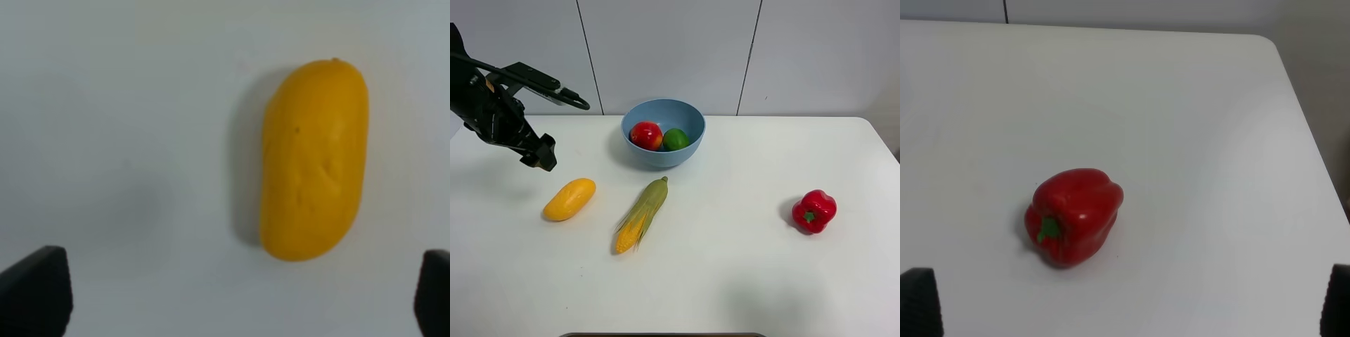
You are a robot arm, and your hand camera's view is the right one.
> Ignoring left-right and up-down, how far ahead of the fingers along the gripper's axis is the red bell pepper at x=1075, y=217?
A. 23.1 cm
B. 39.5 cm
A
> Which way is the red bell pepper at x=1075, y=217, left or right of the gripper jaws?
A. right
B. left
B
